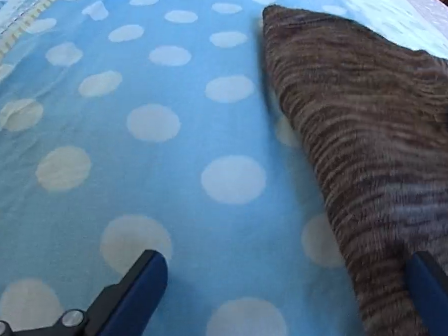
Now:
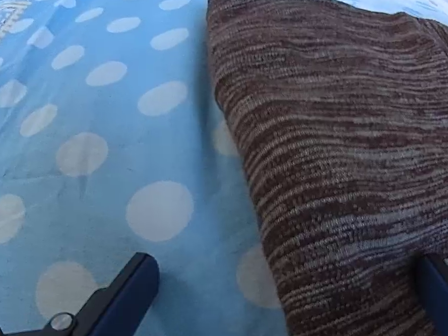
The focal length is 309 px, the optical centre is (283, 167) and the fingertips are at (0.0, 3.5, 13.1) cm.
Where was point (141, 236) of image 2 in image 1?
[215, 199]
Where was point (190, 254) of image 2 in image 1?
[262, 217]
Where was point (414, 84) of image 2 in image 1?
[433, 108]
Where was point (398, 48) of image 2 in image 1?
[420, 79]
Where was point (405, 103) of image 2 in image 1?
[427, 120]
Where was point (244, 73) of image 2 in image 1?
[306, 85]
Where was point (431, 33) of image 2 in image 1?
[446, 71]
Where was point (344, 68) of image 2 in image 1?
[381, 90]
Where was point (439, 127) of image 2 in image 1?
out of view
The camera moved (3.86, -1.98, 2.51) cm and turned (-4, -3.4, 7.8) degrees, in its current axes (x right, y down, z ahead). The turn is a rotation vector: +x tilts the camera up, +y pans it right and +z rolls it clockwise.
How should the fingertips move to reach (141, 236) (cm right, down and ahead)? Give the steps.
Match in image 1: (215, 199)
Lens distortion: too large to triangulate
Estimated depth ≈ 11.5 cm
Right of the camera ≈ -5.8 cm
Down from the camera ≈ 2.8 cm
From the fingertips = (right, down, depth) - fingertips = (-5.8, 2.8, 11.5) - (0.0, 3.5, 13.1) = (-5.8, -0.7, -1.6) cm
If I closed now, would that point be between the fingertips? no
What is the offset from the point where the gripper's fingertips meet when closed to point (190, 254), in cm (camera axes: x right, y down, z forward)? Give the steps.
Match in image 1: (262, 217)
Lens distortion: small
With the camera's turn undone = (262, 217) rotated by (4, 3.4, -7.8) degrees = (286, 196)
Shift in x = 286 - 190 = 96 px
Pixels from centre = 286 - 283 = 3 px
Depth = (focal length * move right - pixels from centre * move ahead) / shift = (309 * 3.86 - 3 * 2.51) / 96 = (1192.74 - 7.53) / 96 = 1185.21 / 96 = 12.3 cm
Right of the camera ≈ -3.9 cm
Down from the camera ≈ 3.7 cm
From the fingertips = (right, down, depth) - fingertips = (-3.9, 3.7, 12.3) - (0.0, 3.5, 13.1) = (-3.9, 0.2, -0.8) cm
If I closed now, would that point be between the fingertips? maybe
